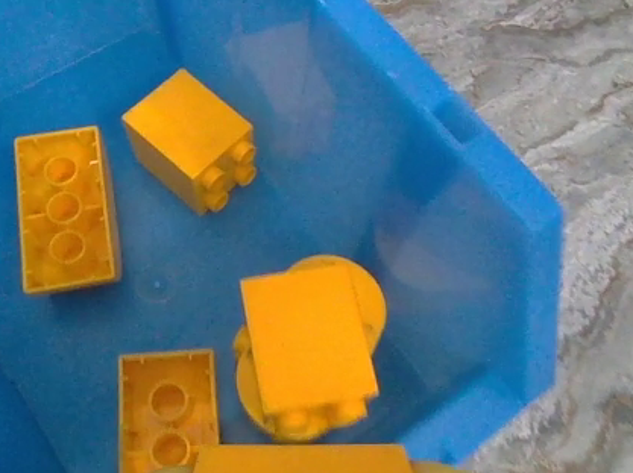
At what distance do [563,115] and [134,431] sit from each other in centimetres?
23.1

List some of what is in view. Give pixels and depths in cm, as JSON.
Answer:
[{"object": "blue tray", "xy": [488, 216], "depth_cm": 14.0}, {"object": "stacked brick", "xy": [307, 346], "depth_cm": 16.3}]

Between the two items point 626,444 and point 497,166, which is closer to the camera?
point 497,166

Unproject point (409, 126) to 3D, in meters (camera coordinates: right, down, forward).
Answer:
(0.022, -0.027, 0.148)

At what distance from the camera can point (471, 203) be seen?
143 mm

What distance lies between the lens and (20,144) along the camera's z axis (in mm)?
226

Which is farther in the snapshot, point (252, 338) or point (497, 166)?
point (252, 338)

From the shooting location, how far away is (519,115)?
281 millimetres

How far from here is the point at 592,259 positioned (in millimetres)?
255

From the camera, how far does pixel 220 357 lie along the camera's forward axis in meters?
0.221

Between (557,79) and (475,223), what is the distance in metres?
0.179

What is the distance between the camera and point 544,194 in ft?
0.440

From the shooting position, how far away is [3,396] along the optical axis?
0.194m

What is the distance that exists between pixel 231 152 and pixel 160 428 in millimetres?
104

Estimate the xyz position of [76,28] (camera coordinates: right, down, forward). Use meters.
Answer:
(-0.101, -0.088, 0.252)

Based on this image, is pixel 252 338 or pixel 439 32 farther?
pixel 439 32

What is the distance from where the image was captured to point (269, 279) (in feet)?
0.557

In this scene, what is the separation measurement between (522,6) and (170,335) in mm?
236
